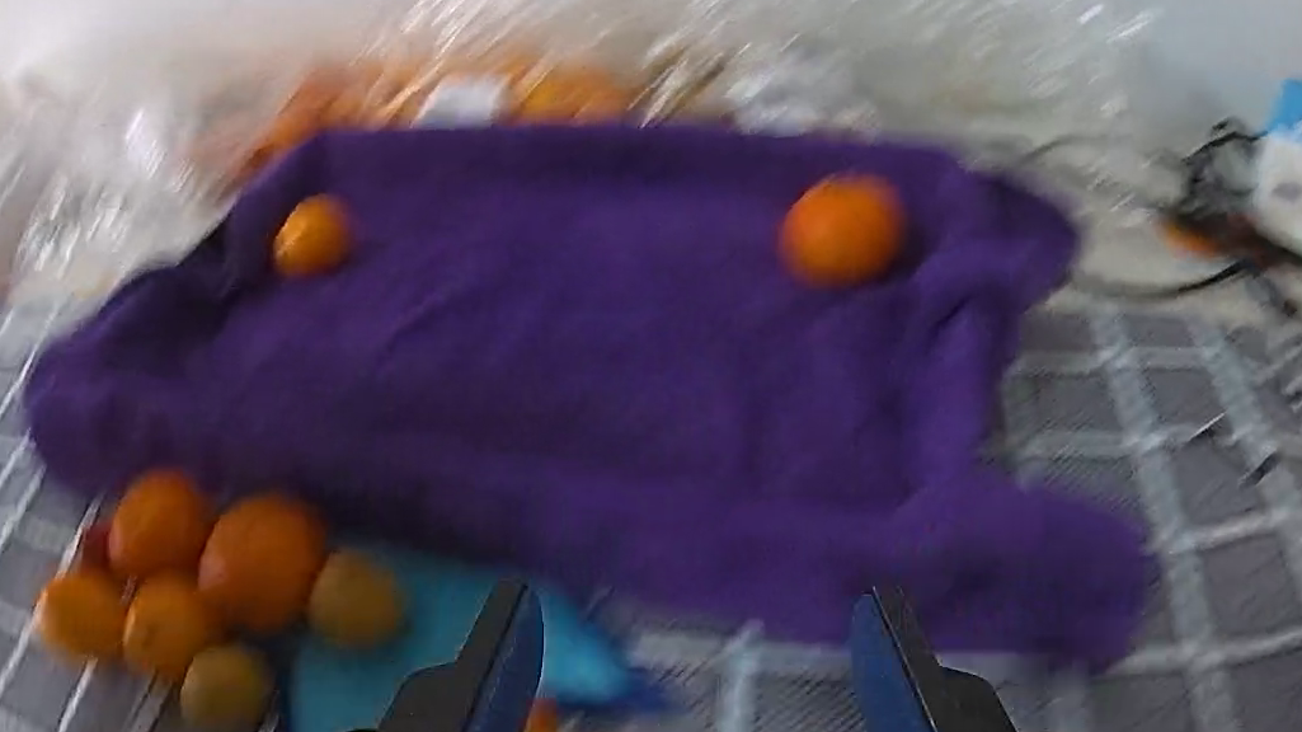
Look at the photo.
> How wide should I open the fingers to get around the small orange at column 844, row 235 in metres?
0.046 m.
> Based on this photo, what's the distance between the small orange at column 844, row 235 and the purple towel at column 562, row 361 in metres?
0.110 m.
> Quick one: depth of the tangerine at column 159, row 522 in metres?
0.205 m.
